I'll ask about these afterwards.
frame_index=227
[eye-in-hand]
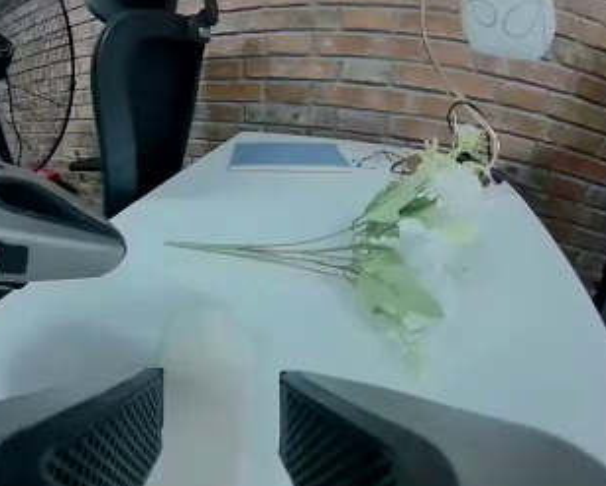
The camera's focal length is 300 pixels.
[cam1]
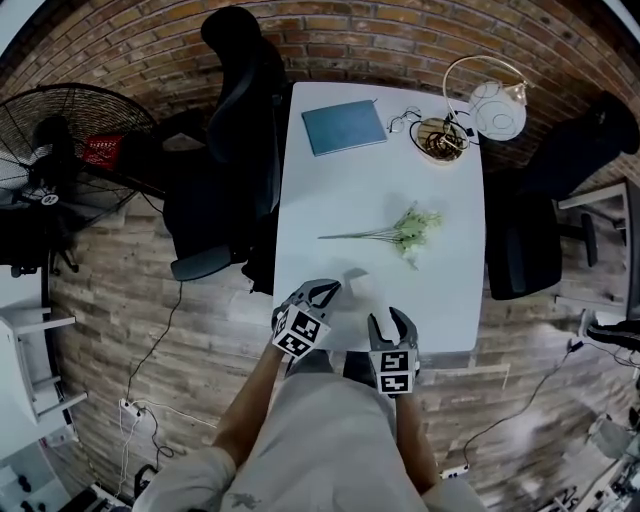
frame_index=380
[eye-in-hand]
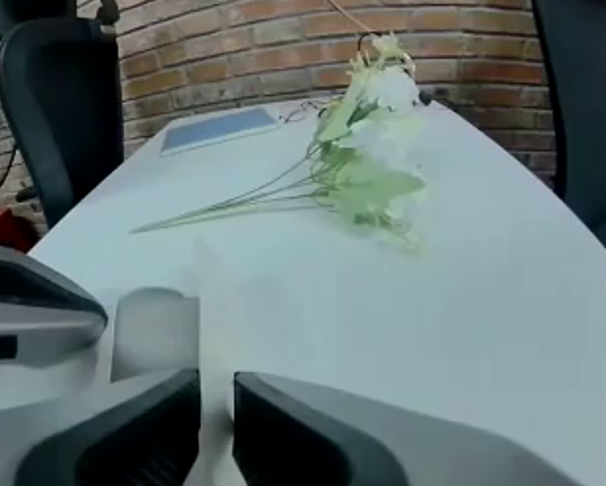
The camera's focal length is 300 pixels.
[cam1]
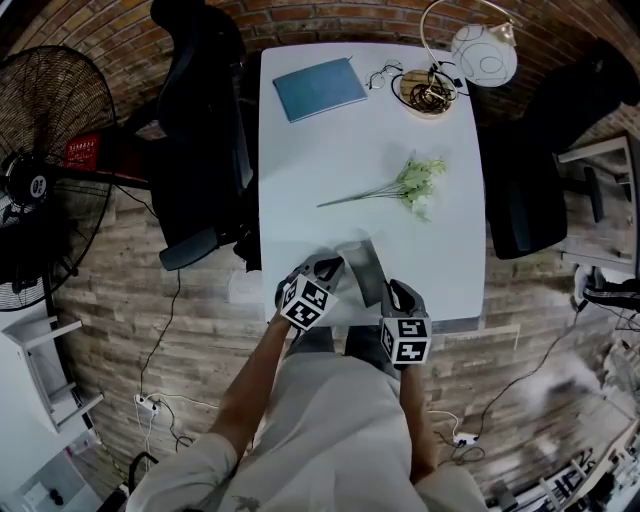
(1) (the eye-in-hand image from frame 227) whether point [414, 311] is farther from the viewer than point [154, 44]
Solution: no
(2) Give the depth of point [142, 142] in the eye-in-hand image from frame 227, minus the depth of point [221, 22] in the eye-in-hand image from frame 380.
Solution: -20.5 cm
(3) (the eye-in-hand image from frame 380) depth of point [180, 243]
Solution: 26.9 cm
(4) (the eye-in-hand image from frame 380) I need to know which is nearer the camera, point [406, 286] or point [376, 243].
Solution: point [406, 286]
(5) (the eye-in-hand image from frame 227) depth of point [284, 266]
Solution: 30.7 cm
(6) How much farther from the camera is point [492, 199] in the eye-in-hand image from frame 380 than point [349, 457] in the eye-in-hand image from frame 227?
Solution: 21.4 cm
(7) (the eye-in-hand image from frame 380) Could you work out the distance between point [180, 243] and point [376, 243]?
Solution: 17.8 cm
